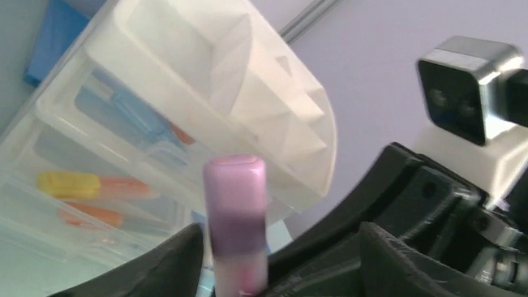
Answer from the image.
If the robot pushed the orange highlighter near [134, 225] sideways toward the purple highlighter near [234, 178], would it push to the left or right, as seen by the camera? Right
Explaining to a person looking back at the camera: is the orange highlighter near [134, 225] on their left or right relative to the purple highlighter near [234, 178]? Right
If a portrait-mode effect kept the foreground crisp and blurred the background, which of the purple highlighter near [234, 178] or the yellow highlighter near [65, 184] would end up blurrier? The yellow highlighter
